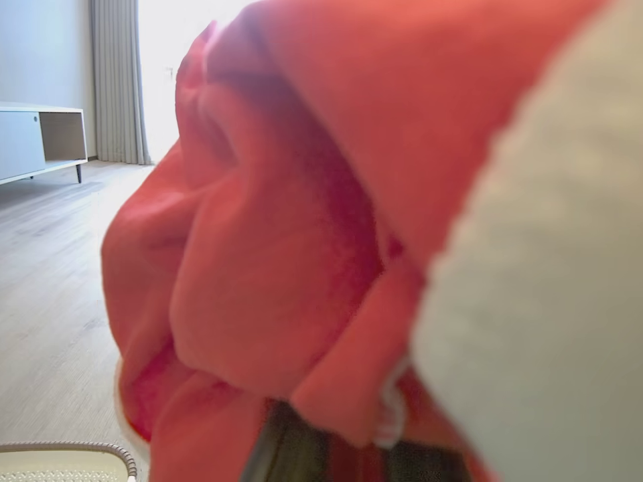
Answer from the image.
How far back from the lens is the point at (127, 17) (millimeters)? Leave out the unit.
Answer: 2845
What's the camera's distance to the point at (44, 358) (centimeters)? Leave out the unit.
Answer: 83.7
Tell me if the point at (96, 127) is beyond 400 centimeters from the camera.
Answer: no
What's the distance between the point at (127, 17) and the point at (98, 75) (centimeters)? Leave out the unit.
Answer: 54.5
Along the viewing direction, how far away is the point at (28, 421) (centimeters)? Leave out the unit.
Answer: 67.2
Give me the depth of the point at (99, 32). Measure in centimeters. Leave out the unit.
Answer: 285.2
